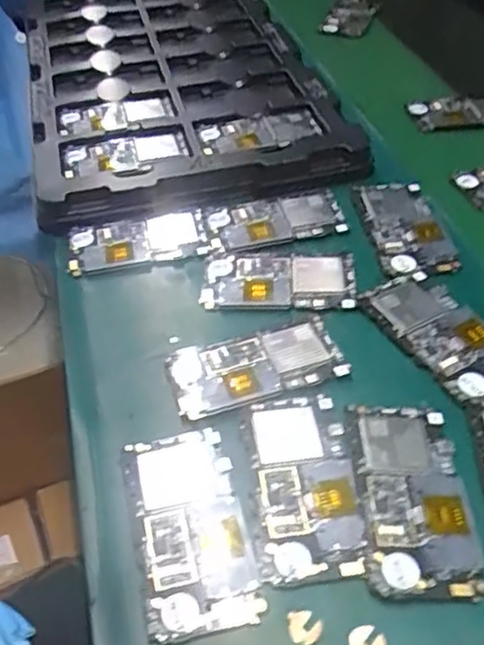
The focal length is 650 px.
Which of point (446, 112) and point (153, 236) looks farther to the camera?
point (446, 112)

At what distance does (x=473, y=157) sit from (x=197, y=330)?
39.2 centimetres

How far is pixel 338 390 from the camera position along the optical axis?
460 millimetres

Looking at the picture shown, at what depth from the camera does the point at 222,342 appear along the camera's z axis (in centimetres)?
49.9

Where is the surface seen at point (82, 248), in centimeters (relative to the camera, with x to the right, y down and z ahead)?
(-14.5, -6.7, 58.0)

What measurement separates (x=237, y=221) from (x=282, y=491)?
278mm

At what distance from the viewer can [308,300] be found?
0.523m

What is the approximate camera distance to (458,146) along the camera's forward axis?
718mm

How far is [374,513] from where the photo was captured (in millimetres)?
396

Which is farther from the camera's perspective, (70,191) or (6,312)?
(6,312)

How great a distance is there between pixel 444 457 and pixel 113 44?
2.310 ft

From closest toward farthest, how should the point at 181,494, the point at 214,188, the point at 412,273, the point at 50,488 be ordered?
the point at 181,494
the point at 412,273
the point at 214,188
the point at 50,488

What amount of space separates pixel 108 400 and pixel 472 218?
37.9 cm

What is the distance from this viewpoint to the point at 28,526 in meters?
0.992

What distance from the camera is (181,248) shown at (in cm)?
57.4

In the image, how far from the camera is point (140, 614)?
0.360 meters

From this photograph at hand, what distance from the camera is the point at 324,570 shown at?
378mm

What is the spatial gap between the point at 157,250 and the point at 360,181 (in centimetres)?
21.6

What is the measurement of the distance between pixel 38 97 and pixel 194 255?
333 millimetres

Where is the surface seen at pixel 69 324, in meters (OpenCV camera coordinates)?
(-0.143, 0.002, 0.532)

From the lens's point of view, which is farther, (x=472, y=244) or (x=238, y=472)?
(x=472, y=244)

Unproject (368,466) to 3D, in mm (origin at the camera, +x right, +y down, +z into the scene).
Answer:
(79, 91, 416)

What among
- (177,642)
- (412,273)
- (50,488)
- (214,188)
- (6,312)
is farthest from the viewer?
(6,312)
